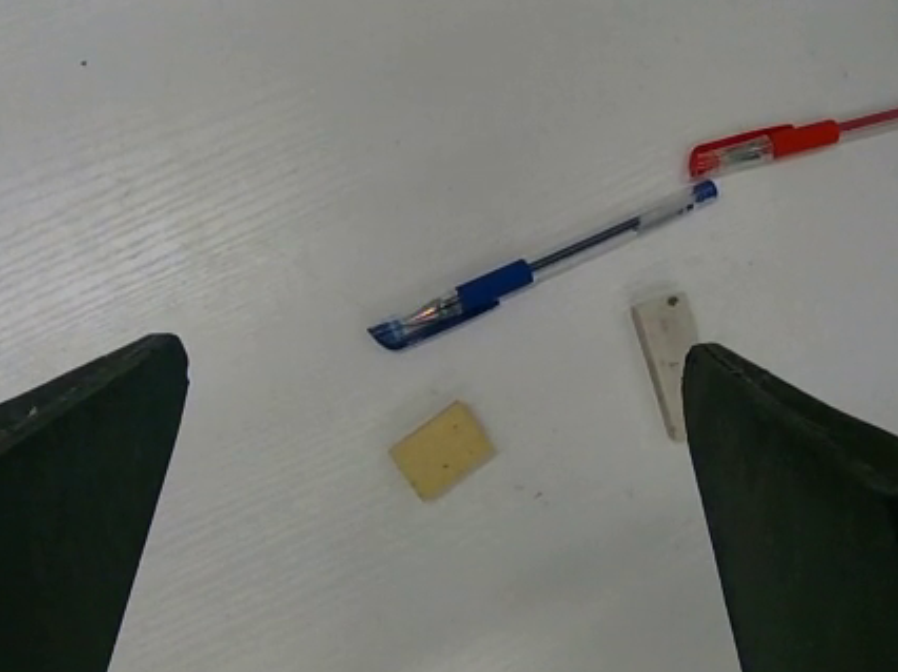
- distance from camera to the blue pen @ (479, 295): 31 centimetres
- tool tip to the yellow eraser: 16 centimetres
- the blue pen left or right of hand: Right
